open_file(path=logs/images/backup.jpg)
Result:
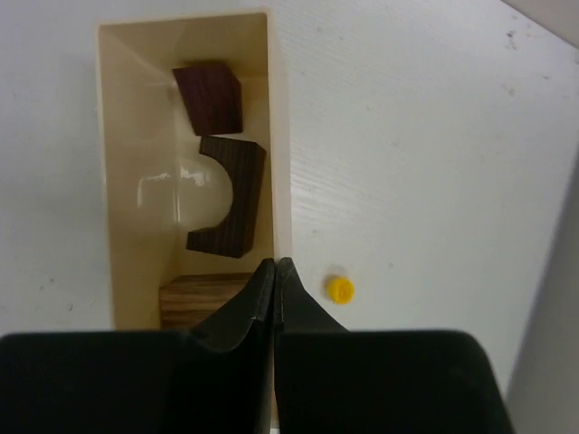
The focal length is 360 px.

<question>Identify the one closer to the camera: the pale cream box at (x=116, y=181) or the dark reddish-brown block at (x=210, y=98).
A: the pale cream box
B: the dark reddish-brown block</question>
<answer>A</answer>
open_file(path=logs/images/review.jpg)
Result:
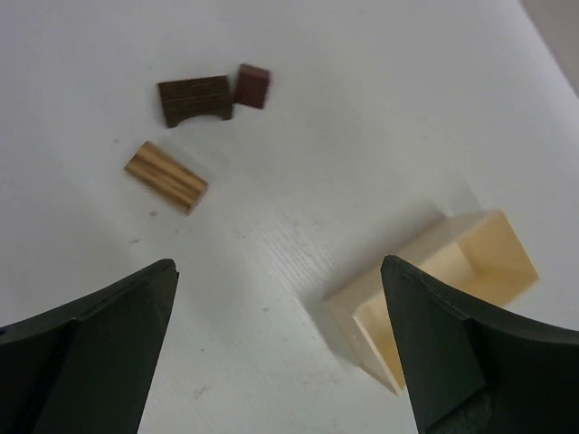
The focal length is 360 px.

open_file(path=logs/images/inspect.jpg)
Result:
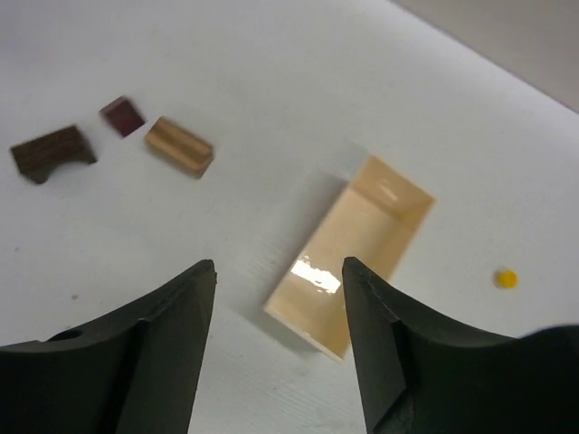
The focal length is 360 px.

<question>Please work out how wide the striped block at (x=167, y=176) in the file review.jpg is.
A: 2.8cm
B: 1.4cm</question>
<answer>A</answer>
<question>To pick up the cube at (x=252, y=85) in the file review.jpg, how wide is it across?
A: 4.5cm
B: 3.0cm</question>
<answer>B</answer>
